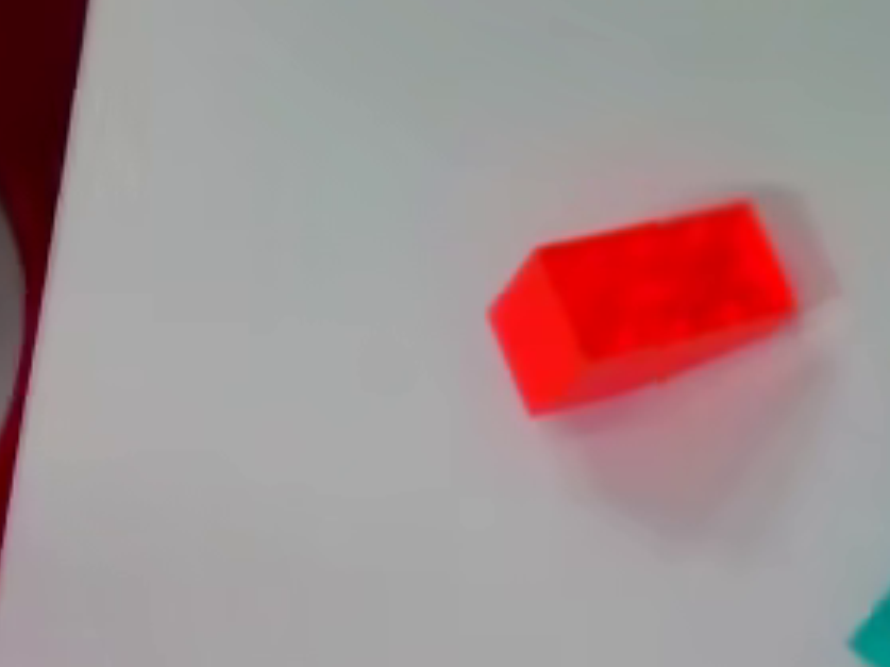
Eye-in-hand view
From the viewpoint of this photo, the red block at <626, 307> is 0.23 m away.
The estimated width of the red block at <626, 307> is 0.02 m.
